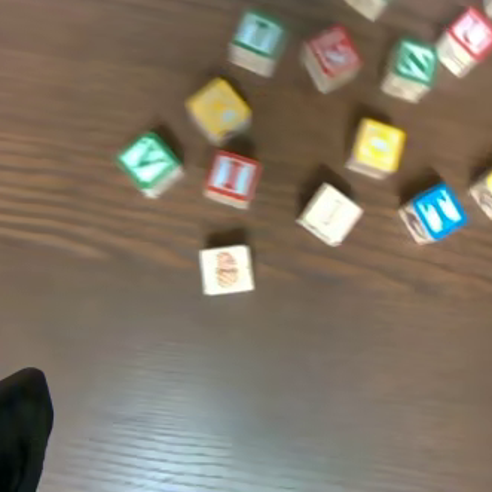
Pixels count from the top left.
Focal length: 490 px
Question: Do you need to move left to be aligned with the block at 330,216? Reply YES or NO.
Answer: NO

Question: distance left right from fingers to the cube at 149,161?
Answer: Left by 89 millimeters

Question: By how much should the gripper move forward to bring its tips level with the cube at 149,161?
Answer: About 237 millimeters

